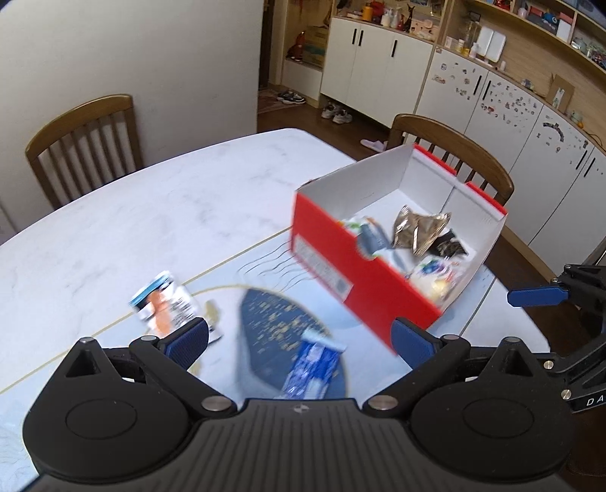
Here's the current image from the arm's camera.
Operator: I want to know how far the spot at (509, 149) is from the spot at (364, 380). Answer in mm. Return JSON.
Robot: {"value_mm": 1828}
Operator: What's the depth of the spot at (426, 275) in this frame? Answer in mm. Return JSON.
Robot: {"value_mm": 334}
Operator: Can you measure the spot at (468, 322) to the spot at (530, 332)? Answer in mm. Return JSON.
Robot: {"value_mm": 148}
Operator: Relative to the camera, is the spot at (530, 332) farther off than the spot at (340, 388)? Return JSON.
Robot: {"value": true}
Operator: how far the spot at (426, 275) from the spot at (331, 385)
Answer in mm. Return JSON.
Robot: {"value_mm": 178}
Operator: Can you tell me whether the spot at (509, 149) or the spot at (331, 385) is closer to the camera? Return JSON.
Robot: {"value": "spot at (331, 385)"}
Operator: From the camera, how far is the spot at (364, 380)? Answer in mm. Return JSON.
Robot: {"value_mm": 291}
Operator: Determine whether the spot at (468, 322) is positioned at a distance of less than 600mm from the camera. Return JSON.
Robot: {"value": true}
